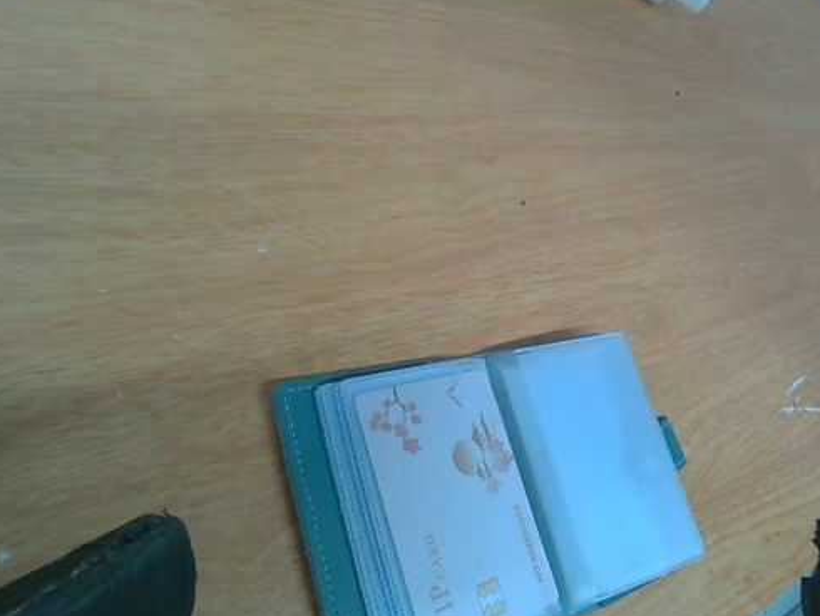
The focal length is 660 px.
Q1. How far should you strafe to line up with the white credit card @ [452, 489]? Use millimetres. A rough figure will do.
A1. 16 millimeters to the left

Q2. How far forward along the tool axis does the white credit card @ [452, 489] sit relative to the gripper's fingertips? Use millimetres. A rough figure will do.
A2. 101 millimeters

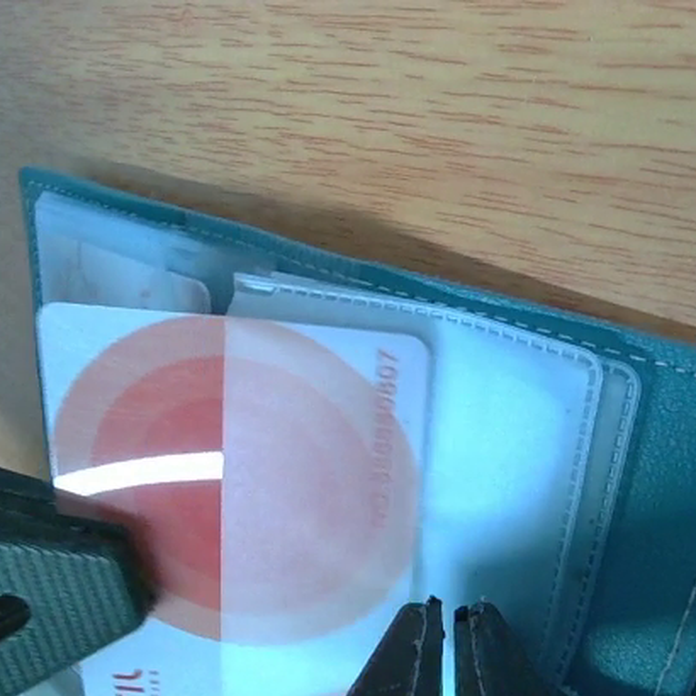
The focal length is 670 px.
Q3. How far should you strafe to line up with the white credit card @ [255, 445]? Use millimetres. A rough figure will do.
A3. 28 millimeters to the left

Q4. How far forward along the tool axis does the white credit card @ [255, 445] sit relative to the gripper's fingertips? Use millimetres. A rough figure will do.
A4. 12 millimeters

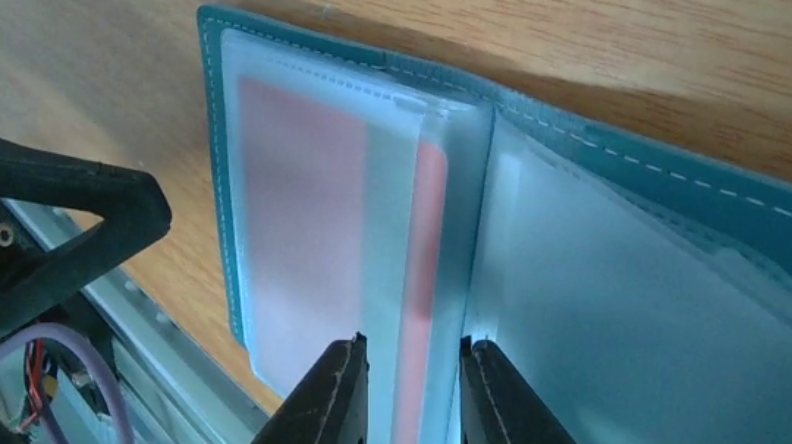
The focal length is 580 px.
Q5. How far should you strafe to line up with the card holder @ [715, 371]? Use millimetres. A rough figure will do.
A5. 40 millimeters to the right

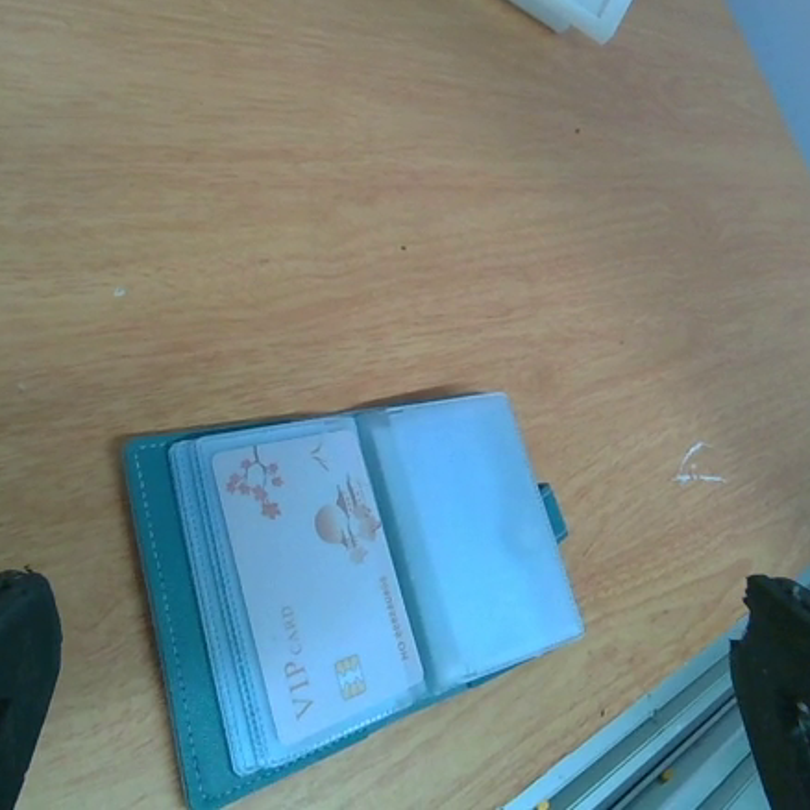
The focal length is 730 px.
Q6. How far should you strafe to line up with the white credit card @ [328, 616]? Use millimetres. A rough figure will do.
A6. 21 millimeters to the left

